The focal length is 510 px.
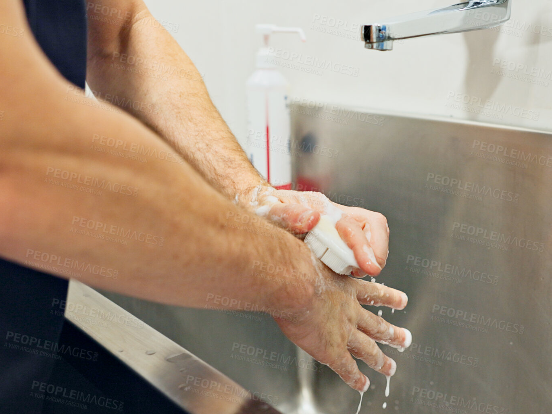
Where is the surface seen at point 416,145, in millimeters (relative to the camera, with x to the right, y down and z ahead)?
(193, -85, 684)

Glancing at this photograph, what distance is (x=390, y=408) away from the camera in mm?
760

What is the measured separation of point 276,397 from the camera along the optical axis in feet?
2.93

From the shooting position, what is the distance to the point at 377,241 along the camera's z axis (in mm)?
558

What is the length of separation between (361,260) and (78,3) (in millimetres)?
422

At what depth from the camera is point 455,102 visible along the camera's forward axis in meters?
0.67

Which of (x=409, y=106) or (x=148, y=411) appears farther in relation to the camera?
(x=409, y=106)

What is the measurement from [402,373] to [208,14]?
0.80 m

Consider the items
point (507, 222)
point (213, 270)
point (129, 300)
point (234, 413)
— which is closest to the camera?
point (213, 270)

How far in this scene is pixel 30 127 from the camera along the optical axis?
0.28 metres

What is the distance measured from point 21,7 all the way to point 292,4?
51 centimetres

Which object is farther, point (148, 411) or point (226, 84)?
point (226, 84)

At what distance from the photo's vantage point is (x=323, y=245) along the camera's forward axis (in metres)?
0.51

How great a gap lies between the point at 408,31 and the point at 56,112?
0.40 metres

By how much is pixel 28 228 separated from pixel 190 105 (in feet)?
1.34

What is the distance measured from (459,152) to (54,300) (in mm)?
506

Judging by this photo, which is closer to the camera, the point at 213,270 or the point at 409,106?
the point at 213,270

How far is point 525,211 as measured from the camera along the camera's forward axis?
0.58 m

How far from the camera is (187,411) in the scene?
0.50 metres

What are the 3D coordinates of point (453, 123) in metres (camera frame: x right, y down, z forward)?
(0.23, -0.11, 0.64)

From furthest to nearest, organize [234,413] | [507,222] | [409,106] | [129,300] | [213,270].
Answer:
[129,300]
[409,106]
[507,222]
[234,413]
[213,270]

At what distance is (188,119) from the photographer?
0.67 m

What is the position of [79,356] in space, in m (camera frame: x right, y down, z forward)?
(-0.25, 0.19, 0.66)
